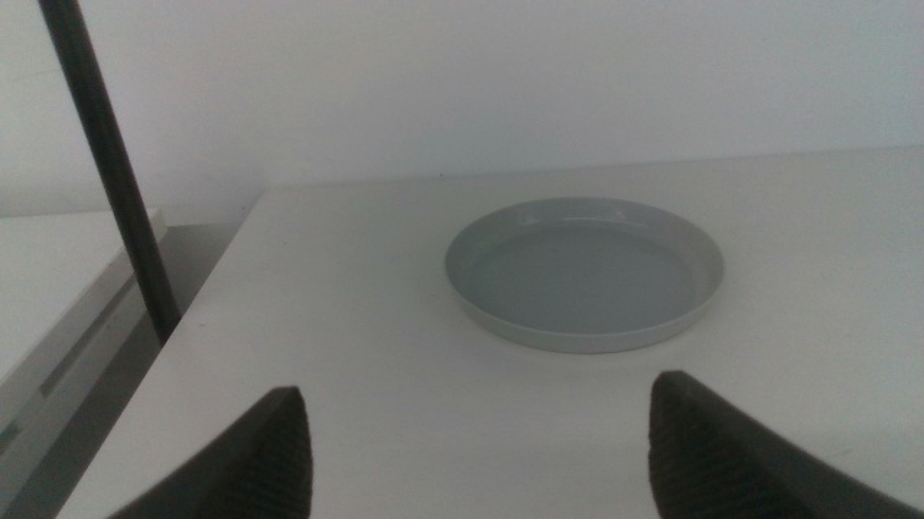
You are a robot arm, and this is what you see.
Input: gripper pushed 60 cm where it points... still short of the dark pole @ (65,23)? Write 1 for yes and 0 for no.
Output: 0
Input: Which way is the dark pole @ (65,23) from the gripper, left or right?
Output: left
